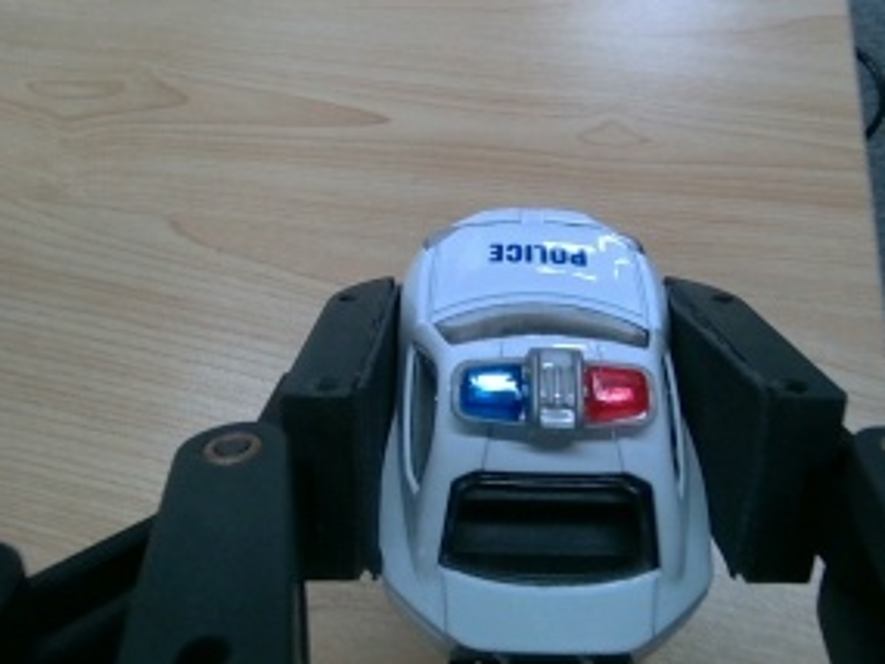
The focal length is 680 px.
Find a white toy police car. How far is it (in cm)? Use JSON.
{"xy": [548, 529], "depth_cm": 7.9}
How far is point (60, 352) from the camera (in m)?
0.188
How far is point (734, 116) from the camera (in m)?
0.218
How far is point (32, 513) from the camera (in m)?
0.167
